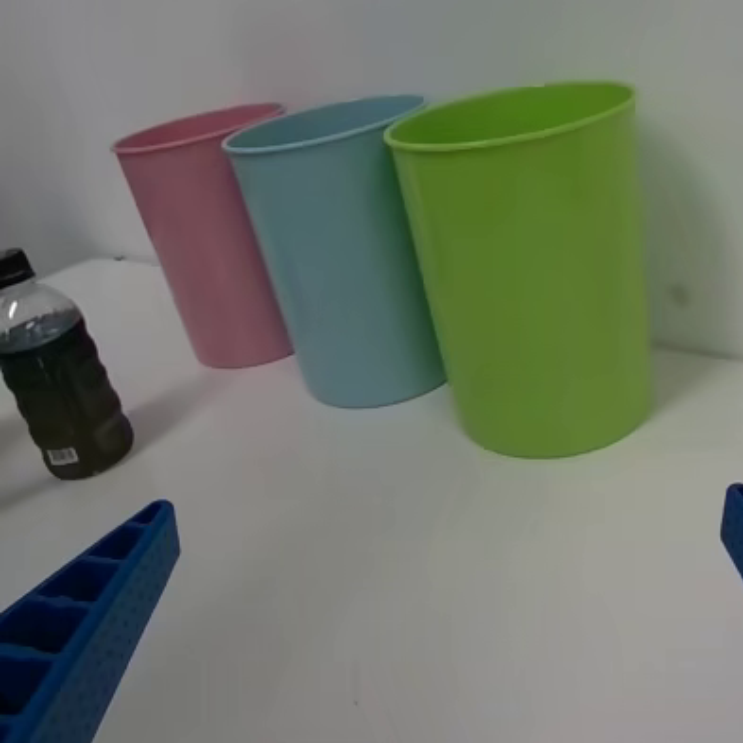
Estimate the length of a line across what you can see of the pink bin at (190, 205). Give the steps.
Actual span ≈ 25.7 cm
Opposite edges: (199, 113), (205, 363)
Span in pixels = √((205 − 199)² + (363 − 113)²) = 250 px
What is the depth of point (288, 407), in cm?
63.3
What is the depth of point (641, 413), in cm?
52.0
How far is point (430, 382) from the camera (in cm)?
61.5
